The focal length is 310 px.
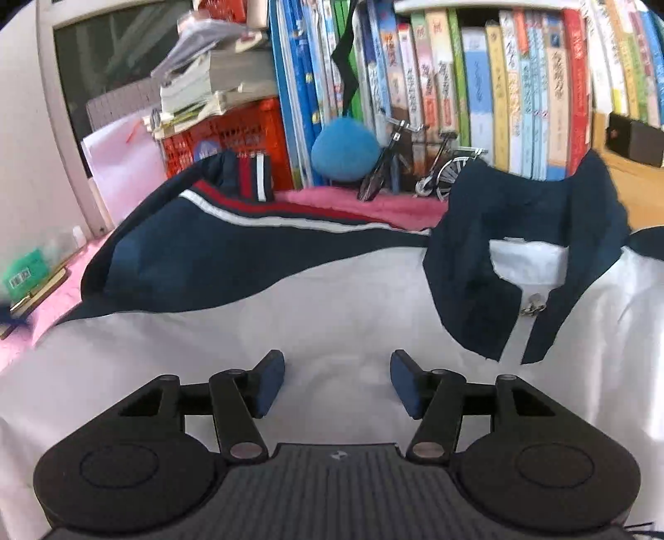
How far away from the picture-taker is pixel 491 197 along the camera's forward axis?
198mm

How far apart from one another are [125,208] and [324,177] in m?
0.440

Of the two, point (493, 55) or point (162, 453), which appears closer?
point (162, 453)

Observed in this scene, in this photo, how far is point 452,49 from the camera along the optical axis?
0.798ft

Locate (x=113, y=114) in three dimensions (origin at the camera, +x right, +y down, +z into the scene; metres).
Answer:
(-0.468, -0.362, 0.448)

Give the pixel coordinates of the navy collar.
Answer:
(489, 277)

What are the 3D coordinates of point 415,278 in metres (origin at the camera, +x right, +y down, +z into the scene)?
(0.050, -0.006, 0.197)

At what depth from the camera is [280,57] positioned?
30.4cm

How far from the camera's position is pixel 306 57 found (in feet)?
0.972

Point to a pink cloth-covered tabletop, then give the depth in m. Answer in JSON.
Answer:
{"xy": [361, 204], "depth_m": 0.338}

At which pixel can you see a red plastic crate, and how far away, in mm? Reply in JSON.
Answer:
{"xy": [236, 137], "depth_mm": 408}

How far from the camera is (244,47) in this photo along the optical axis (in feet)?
1.008

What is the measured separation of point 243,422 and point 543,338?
15.5 centimetres

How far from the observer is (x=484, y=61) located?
0.783 ft

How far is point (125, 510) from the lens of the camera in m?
0.034

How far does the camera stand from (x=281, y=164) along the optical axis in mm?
395

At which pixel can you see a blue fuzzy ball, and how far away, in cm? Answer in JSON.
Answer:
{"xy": [345, 150], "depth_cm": 30.9}

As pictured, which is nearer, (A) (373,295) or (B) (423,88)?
(A) (373,295)

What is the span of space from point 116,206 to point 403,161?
552mm

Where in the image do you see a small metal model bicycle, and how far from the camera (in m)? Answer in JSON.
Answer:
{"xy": [436, 162], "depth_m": 0.309}

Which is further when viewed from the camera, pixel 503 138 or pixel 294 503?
pixel 503 138

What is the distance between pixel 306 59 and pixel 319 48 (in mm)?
23
